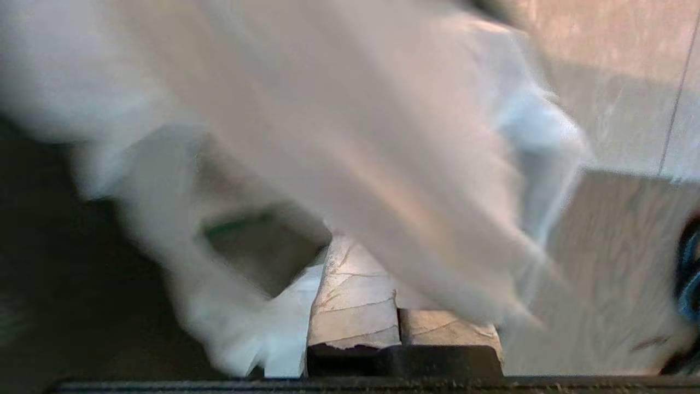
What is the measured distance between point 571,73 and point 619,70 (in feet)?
0.243

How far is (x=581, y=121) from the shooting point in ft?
1.483

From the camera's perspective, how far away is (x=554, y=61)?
42.7 cm

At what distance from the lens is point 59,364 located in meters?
0.371

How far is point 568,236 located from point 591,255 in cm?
5.6

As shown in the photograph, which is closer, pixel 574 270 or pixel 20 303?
pixel 20 303

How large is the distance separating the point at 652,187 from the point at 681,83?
0.479 feet

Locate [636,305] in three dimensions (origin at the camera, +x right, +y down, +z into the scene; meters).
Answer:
(0.447, 0.166, 0.547)

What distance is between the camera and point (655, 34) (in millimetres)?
454

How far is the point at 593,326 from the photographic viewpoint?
20.97 inches

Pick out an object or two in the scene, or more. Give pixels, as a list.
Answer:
- bag (350, 137)

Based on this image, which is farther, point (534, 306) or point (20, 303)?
point (534, 306)

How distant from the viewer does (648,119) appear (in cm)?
47.7

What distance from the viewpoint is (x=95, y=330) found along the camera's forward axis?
377 millimetres

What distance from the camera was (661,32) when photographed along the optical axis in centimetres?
45.5

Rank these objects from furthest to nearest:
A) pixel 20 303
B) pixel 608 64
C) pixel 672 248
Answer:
1. pixel 672 248
2. pixel 608 64
3. pixel 20 303

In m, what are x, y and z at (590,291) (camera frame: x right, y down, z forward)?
(0.354, 0.136, 0.516)

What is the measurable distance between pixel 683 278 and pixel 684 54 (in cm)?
33.4
